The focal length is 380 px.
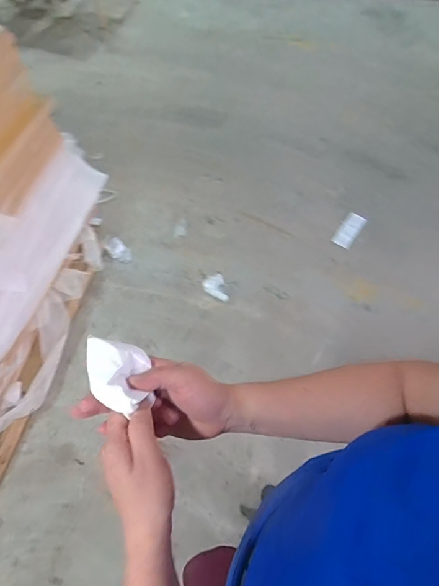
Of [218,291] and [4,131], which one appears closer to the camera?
[4,131]

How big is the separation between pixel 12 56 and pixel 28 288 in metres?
0.652

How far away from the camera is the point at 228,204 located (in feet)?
5.898

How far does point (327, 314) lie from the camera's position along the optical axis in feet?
5.058

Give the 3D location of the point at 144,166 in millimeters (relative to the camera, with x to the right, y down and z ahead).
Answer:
(-406, -692, 2071)

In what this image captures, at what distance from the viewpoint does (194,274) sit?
5.412 feet

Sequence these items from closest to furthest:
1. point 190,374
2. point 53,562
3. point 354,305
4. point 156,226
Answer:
point 190,374 → point 53,562 → point 354,305 → point 156,226

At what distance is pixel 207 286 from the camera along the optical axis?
162.5 cm

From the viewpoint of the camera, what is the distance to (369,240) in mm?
1687

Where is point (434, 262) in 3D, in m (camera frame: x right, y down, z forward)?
(0.922, -0.132, 1.640)

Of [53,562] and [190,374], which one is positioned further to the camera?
[53,562]

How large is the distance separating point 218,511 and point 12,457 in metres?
0.715

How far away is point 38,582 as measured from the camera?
1157 millimetres

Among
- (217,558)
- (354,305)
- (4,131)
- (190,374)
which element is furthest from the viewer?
(354,305)

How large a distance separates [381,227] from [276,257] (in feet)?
1.974

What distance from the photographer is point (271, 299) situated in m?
1.586

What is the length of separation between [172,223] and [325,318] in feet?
2.619

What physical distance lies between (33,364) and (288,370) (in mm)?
920

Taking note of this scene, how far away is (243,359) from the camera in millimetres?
1450

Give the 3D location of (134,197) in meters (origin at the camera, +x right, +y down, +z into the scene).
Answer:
(-0.417, -0.471, 1.879)

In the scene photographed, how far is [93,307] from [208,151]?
1.093m

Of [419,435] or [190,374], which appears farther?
[190,374]

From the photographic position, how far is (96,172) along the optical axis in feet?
4.600
